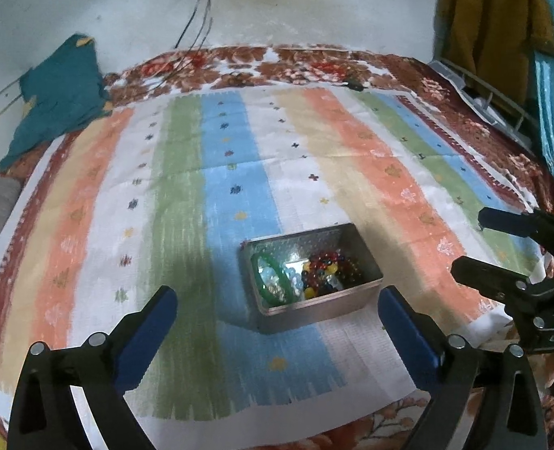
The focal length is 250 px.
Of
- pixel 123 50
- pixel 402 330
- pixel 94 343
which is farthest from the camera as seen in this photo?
pixel 123 50

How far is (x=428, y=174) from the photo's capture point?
50.2 cm

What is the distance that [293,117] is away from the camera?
60.6cm

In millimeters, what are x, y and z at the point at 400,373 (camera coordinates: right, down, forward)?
(136, 166, 216)

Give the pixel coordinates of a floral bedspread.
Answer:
(273, 62)

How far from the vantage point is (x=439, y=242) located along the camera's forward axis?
1.229 ft

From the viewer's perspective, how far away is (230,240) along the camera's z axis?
0.363 meters

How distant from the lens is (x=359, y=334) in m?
0.272

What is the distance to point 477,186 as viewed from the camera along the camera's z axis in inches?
19.41

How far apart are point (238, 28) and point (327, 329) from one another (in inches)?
43.12

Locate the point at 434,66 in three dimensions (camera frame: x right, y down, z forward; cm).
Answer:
(85.9, -85.6, 94.7)

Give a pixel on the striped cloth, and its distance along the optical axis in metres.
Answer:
[232, 155], 0.490 metres

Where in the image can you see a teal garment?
(62, 98)

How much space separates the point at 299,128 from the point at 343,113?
18.2 centimetres

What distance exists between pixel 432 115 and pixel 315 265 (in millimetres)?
848

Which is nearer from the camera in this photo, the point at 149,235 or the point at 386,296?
the point at 386,296

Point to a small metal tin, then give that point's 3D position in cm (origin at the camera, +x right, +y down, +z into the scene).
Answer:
(313, 310), at (3.9, 9.0, 25.1)

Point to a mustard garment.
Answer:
(488,21)

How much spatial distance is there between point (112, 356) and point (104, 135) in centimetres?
69.5

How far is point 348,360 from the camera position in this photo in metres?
0.243

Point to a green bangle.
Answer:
[273,277]

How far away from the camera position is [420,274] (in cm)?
33.4

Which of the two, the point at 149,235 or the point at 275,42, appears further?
the point at 275,42
